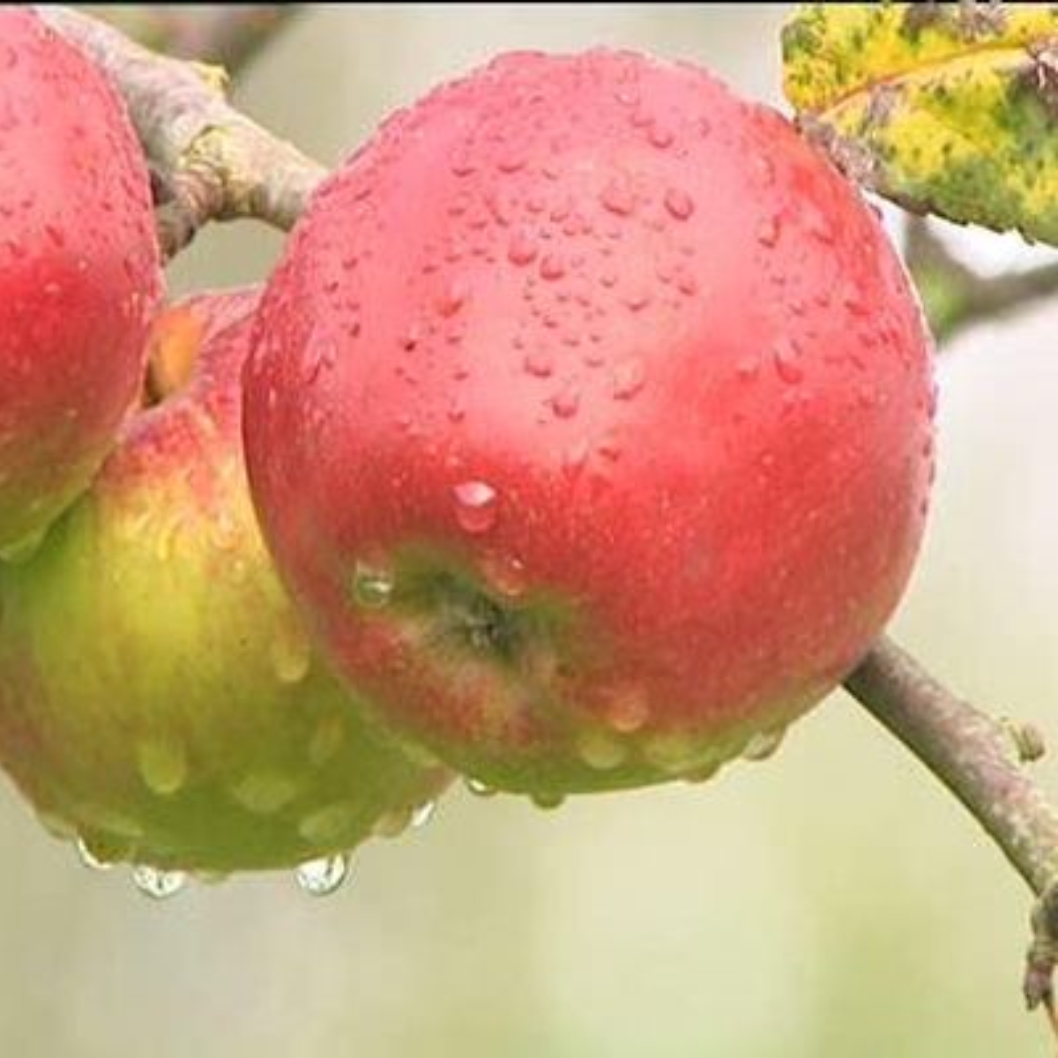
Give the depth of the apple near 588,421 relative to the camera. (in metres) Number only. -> 0.613
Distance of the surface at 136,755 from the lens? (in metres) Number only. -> 0.701
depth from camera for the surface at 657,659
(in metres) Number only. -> 0.619
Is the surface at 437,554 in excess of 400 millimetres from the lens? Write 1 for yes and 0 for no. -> 1
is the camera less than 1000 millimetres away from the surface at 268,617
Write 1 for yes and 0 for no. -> 1
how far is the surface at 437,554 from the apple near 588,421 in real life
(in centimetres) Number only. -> 2.1
